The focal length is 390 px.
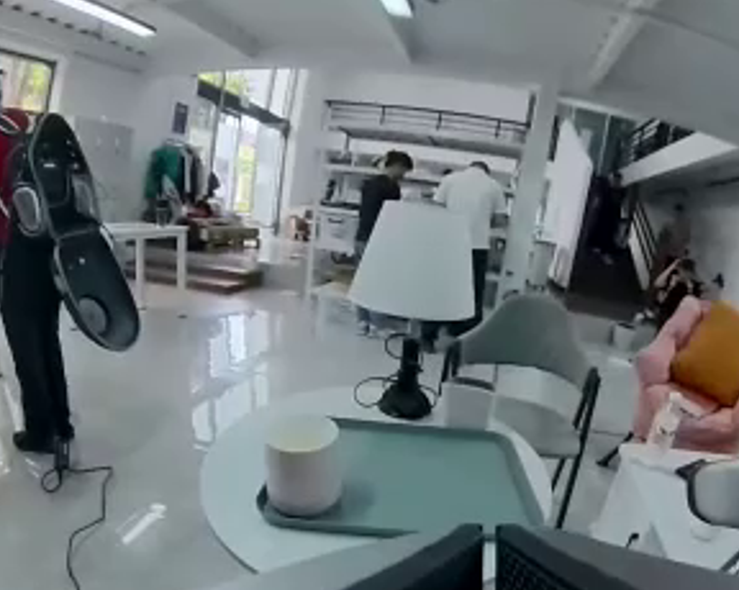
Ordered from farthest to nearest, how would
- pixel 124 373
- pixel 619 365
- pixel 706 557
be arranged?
pixel 619 365, pixel 124 373, pixel 706 557

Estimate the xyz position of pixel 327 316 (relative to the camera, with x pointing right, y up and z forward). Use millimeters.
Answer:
(-379, -191, 3538)

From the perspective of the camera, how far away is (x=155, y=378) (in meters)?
2.224

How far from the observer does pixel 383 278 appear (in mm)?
580

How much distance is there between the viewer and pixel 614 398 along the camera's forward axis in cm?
233.0

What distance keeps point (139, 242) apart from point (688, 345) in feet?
12.796

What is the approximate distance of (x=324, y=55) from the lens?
4067mm

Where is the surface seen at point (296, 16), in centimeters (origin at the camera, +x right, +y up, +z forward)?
(-81.0, 260.4, 341.8)

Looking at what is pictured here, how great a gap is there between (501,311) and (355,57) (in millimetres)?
3793

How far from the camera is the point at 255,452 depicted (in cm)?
52.3

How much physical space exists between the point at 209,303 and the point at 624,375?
12.522ft

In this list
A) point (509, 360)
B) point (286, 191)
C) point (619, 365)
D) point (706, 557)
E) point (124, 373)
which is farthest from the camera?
point (286, 191)

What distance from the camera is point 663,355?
1437 mm

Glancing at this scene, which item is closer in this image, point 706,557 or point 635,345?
point 706,557

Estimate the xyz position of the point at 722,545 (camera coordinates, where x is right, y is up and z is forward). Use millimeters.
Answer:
(742, -554, 508)

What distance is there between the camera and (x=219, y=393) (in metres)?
2.134

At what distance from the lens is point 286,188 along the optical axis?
5590 mm

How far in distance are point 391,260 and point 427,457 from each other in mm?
295

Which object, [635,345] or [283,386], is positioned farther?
[635,345]

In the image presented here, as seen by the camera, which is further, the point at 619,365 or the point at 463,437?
the point at 619,365

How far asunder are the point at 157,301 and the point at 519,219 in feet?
11.507

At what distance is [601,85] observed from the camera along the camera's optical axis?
3.276m

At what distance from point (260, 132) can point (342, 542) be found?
5.982 m
